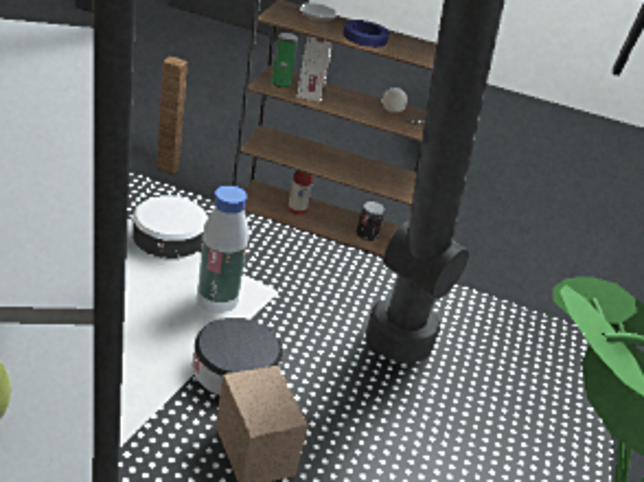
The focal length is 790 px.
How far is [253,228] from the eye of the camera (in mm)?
968

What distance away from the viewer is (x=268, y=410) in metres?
0.64

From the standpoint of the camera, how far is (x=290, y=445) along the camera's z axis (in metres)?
0.65

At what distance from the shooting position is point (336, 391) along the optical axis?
76.9 centimetres

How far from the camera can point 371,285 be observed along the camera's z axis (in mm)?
918

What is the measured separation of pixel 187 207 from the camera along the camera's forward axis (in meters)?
0.92

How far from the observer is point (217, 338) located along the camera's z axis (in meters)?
0.75

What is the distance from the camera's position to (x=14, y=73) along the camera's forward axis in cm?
69.7

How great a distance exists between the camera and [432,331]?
0.81 meters
